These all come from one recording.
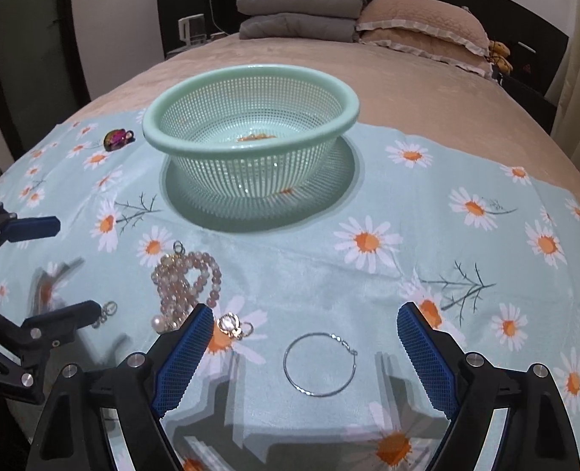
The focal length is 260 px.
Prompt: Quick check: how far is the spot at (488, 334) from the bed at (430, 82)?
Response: 67 cm

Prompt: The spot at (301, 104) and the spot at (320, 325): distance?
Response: 26 cm

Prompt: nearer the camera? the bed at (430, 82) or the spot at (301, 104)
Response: the spot at (301, 104)

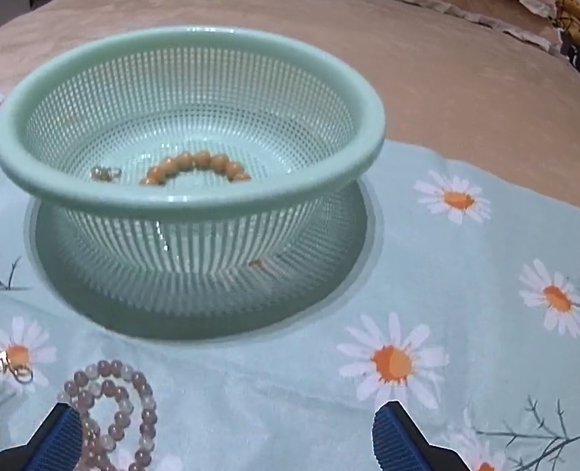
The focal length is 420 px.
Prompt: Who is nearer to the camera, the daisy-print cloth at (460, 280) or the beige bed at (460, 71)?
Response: the daisy-print cloth

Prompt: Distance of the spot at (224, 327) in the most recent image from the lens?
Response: 19 cm

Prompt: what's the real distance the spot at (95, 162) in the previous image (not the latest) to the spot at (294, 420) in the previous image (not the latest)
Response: 40 cm

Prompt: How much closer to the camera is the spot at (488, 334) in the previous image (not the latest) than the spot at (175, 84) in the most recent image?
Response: 15 cm

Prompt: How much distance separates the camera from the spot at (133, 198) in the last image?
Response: 13 cm

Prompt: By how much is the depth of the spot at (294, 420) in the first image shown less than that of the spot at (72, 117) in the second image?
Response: 12 cm

